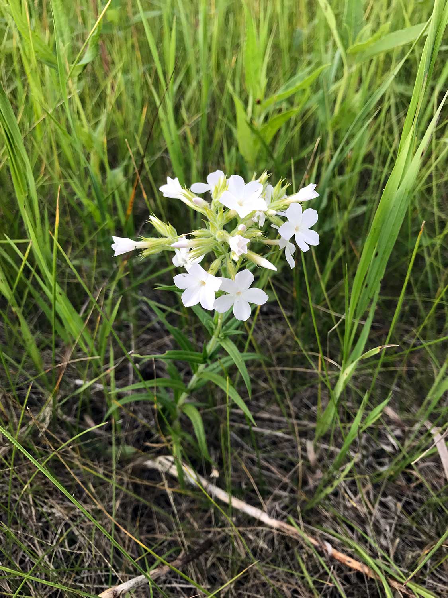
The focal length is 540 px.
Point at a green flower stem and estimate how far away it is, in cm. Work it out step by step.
Location: (201, 366)
Endpoints: (177, 412), (223, 313)
Size in the image = √((223 − 177)² + (412 − 313)²) = 109 px
Real size ≈ 5.3 cm
Distance = focal length × real size / size in the image = 540 × 5.3 / 109 = 26.3 cm
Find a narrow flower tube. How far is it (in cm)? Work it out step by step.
Location: (126, 245)
Endpoints: (110, 246), (149, 244)
Size in the image = √((149 − 110)² + (246 − 244)²) = 39 px
Real size ≈ 1.6 cm
Distance = focal length × real size / size in the image = 540 × 1.6 / 39 = 22.2 cm
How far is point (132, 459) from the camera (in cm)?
27.9
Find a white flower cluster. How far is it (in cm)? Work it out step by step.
Location: (230, 237)
Endpoints: (115, 254), (317, 195)
Size in the image = √((317 − 115)² + (254 − 195)²) = 210 px
Real size ≈ 8.6 cm
Distance = focal length × real size / size in the image = 540 × 8.6 / 210 = 22.1 cm
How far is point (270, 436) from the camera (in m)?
0.302
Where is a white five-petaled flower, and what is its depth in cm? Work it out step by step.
Location: (239, 295)
Endpoints: (217, 311), (260, 289)
Size in the image = √((260 − 217)² + (311 − 289)²) = 48 px
Real size ≈ 1.9 cm
Distance = focal length × real size / size in the image = 540 × 1.9 / 48 = 21.4 cm
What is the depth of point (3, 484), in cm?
24.6
